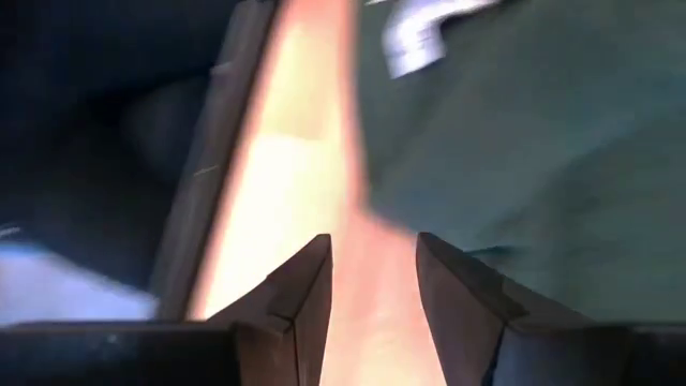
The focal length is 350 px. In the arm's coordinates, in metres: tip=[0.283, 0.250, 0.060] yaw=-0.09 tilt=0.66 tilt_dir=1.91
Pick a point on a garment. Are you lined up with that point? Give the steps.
Garment: pixel (525, 137)
Where the gripper would land if lowered straight down: (405, 259)
Gap right in the picture ~ 0.057 m
Gap up in the picture ~ 0.053 m
Picture right, in the arm's axes = (cos(yaw), sin(yaw)) = (cos(-0.09), sin(-0.09)) = (0.996, -0.090)
Picture up, in the arm's axes = (-sin(yaw), cos(yaw)) = (0.090, 0.996)
Move = gap right * picture right + gap up * picture up = 0.057 * (0.996, -0.090) + 0.053 * (0.090, 0.996) = (0.062, 0.048) m
Target = tip + move = (0.283, 0.250) + (0.062, 0.048) = (0.345, 0.298) m
Distance to move = sqrt(0.062**2 + 0.048**2) = 0.078 m
Lined up (within 0.02 m)? 0.078 >= 0.02, so no
